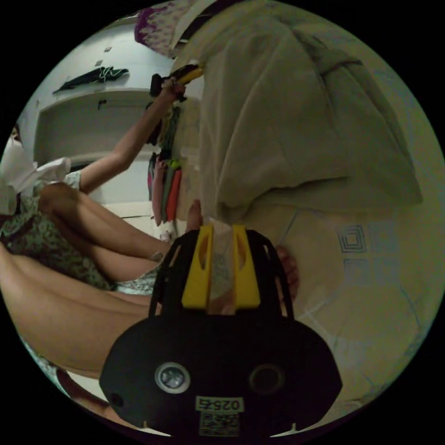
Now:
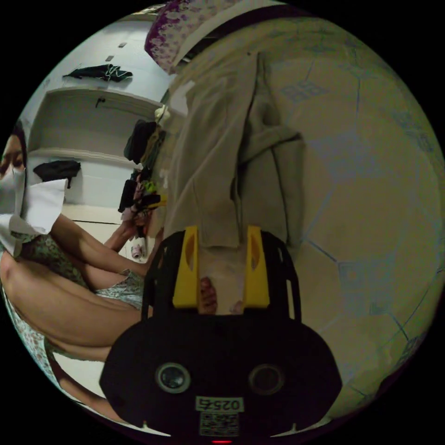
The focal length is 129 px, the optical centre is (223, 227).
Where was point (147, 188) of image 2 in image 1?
[170, 165]
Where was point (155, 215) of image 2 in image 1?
[184, 192]
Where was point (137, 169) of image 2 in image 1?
[156, 152]
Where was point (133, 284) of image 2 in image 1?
hidden
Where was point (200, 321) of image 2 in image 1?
on the gripper
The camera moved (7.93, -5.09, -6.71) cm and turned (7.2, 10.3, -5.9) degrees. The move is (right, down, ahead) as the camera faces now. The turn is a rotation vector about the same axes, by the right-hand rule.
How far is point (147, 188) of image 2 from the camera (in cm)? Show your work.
In image 1: (170, 165)
Lens distortion: too large to triangulate
Estimated depth ≈ 60.9 cm
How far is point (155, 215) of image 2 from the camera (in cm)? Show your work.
In image 1: (184, 192)
Lens distortion: too large to triangulate
Estimated depth ≈ 60.3 cm
